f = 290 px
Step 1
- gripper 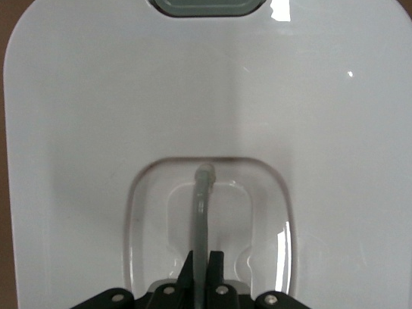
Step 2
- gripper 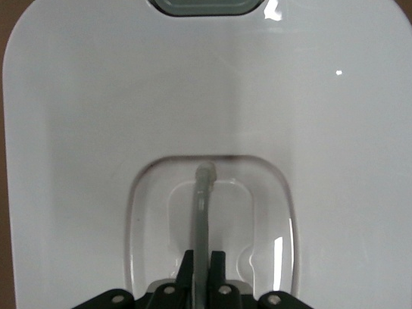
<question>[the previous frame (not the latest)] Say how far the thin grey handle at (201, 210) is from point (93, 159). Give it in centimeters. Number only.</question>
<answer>6.9</answer>
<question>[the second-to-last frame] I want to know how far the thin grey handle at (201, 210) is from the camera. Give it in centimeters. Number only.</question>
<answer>15.2</answer>
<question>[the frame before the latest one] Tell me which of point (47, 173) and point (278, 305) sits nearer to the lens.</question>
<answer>point (278, 305)</answer>
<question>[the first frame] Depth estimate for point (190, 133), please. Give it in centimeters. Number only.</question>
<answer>16.2</answer>
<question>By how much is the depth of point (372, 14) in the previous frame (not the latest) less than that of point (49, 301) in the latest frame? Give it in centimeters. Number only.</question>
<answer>2.7</answer>
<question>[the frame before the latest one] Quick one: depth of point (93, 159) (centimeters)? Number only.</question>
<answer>16.9</answer>
